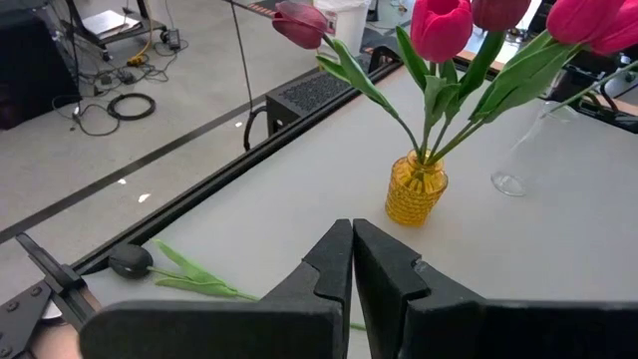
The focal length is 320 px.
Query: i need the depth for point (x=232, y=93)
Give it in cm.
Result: 224.5cm.
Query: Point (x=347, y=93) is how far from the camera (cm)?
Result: 67.4cm.
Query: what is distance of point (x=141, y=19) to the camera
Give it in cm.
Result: 257.9cm.
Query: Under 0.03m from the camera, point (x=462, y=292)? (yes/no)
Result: No.
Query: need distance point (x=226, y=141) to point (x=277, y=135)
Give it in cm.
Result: 140.3cm.
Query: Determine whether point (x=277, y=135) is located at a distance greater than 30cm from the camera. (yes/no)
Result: Yes.
